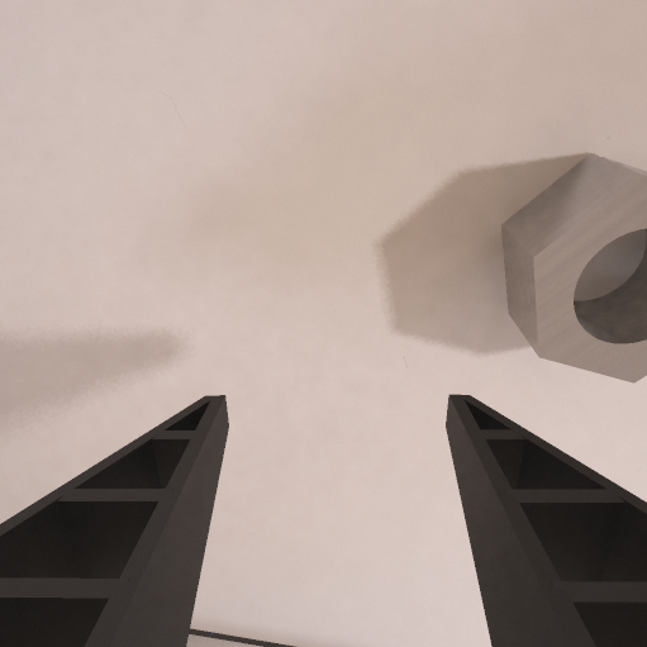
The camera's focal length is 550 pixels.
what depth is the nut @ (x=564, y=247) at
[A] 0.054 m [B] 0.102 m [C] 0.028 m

[B] 0.102 m

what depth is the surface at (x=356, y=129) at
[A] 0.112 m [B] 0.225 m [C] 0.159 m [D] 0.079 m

[A] 0.112 m

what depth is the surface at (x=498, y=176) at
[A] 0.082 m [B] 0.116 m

[B] 0.116 m

